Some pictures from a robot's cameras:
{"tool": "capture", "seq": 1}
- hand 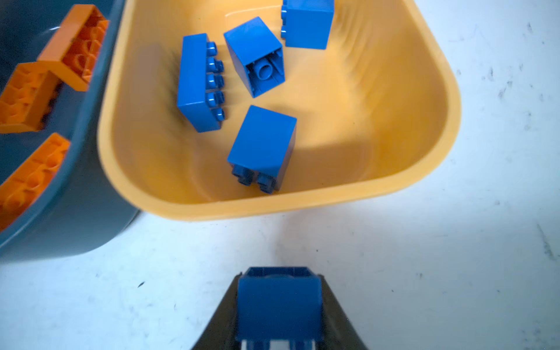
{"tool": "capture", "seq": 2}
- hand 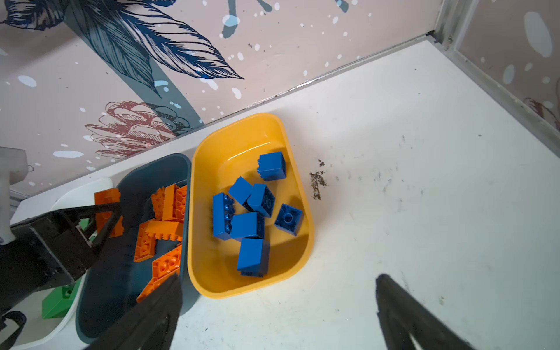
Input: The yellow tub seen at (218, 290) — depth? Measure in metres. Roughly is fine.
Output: Approximately 0.23 meters.
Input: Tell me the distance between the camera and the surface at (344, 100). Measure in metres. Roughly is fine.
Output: Its depth is about 0.38 meters.
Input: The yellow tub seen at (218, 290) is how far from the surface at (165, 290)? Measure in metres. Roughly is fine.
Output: 0.17 meters or so.
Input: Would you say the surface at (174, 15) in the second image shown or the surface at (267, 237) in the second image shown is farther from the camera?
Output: The surface at (174, 15) in the second image shown is further.
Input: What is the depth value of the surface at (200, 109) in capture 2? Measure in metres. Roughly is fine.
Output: Maybe 0.48 meters.
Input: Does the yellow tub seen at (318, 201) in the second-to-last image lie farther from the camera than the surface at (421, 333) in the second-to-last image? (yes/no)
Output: no
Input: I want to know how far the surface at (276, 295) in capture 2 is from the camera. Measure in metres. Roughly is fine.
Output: The surface at (276, 295) in capture 2 sits about 0.26 meters away.
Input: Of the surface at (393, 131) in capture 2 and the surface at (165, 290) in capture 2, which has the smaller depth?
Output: Going with the surface at (165, 290) in capture 2.
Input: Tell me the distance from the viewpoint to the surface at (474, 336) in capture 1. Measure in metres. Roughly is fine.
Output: The surface at (474, 336) in capture 1 sits about 0.11 meters away.
